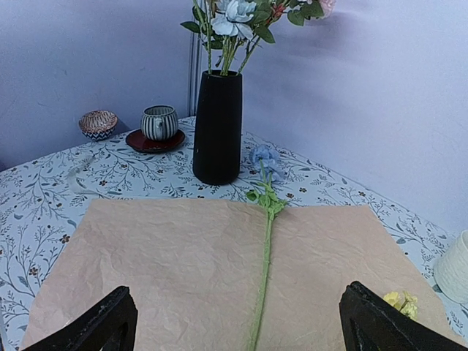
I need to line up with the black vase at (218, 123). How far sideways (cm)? left 2.9 cm
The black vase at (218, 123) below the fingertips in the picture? no
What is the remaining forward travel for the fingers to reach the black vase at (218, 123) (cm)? 36.6 cm
